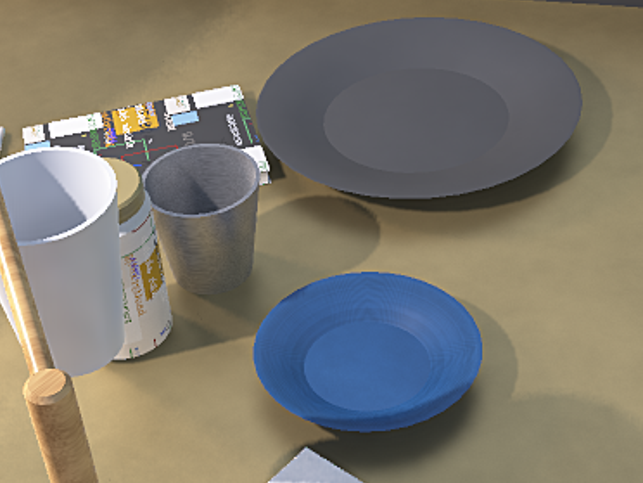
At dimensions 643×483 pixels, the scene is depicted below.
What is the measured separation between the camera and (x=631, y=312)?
876 millimetres

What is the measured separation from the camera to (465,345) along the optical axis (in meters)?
0.836

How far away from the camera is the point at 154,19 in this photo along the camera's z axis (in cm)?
121.9

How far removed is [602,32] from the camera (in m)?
1.143

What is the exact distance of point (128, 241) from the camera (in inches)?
31.50

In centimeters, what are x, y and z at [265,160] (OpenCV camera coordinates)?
(-4.4, -6.4, 101.1)

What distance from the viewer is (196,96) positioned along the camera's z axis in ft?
3.569

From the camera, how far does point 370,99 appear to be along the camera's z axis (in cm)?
108.2

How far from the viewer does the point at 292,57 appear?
110.8cm

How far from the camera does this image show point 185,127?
3.455ft

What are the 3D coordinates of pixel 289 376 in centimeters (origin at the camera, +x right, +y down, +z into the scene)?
(-2.1, 8.8, 83.2)

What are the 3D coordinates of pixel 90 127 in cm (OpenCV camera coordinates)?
(-19.4, -9.7, 106.3)
